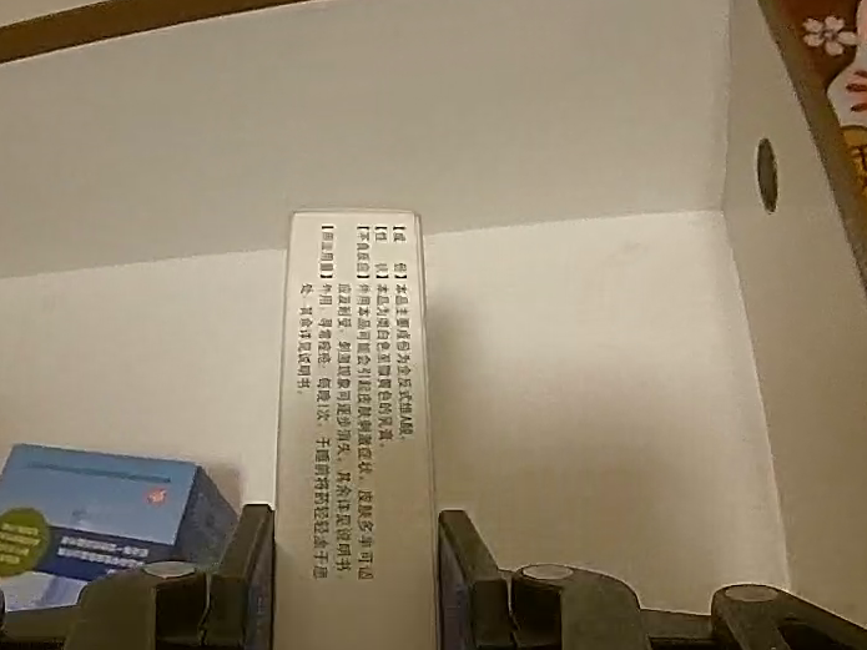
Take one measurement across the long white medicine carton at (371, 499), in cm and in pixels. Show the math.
Real size ≈ 2.3 cm
Edge pixels: (276, 503), (435, 497)
Size in pixels = √((435 − 276)² + (503 − 497)²) = 159 px
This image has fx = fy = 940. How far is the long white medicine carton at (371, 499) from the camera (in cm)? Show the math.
Depth = focal length × real size / size in pixels = 940 × 2.3 / 159 = 13.6 cm
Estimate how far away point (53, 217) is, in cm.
34.0
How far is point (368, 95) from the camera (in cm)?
28.1
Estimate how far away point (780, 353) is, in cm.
23.6
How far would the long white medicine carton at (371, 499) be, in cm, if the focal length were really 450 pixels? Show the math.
Depth = focal length × real size / size in pixels = 450 × 2.3 / 159 = 6.5 cm
